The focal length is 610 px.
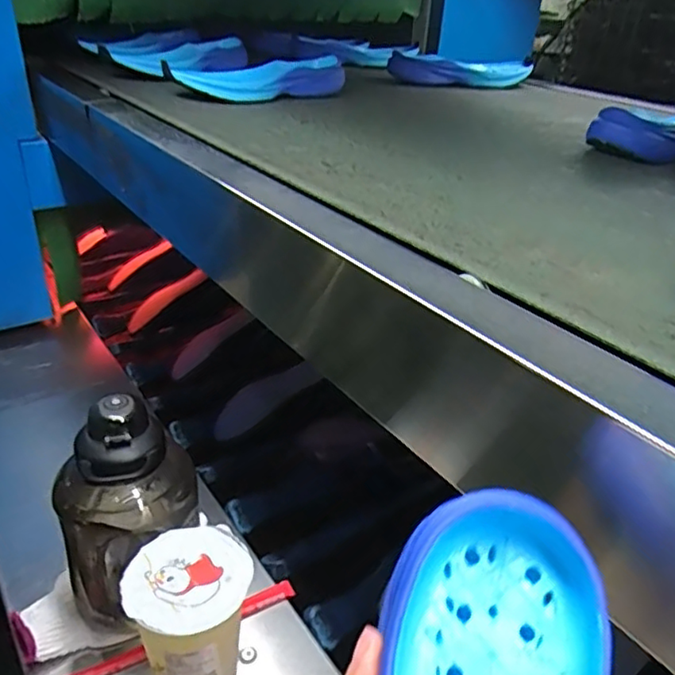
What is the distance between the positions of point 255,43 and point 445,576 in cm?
102.0

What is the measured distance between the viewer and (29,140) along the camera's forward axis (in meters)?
0.807

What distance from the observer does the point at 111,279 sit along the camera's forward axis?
1139 mm

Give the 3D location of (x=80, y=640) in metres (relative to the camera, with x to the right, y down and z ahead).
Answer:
(-0.238, 0.280, 0.561)

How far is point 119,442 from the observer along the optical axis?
50.3 cm

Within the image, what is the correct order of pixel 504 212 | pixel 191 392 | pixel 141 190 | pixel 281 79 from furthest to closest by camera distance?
pixel 191 392
pixel 281 79
pixel 141 190
pixel 504 212

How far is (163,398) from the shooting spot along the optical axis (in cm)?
92.0

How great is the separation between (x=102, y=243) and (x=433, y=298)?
38.96 inches

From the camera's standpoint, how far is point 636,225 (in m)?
0.454

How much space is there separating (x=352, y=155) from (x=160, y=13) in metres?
0.607

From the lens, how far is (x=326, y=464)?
723 millimetres

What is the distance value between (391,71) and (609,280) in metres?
0.767

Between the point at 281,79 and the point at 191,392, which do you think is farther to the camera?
the point at 191,392

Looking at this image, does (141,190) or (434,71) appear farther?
(434,71)

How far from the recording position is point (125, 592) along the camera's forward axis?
1.373ft

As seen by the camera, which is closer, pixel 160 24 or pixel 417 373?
pixel 417 373

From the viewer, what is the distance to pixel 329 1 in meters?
1.127

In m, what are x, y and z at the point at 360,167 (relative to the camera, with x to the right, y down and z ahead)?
(0.021, -0.151, 0.540)

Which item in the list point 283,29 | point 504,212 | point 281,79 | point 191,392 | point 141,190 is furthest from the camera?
point 283,29

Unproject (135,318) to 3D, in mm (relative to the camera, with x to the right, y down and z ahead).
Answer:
(-352, -33, 1055)

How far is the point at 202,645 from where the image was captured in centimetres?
41.3

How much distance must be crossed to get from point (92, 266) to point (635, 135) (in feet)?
3.179

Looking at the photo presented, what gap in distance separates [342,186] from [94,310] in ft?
2.447
